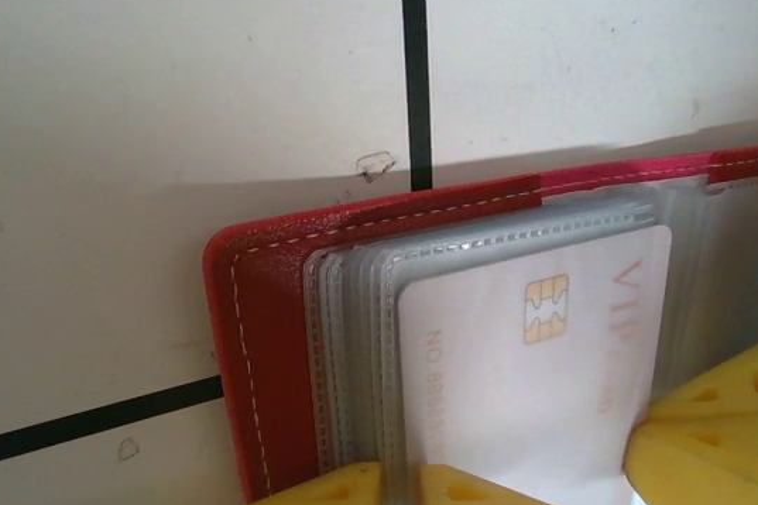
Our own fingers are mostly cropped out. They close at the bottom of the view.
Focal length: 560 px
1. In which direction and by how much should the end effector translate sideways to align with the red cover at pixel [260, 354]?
left by 2.0cm
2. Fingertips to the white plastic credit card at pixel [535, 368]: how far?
about 3.1cm
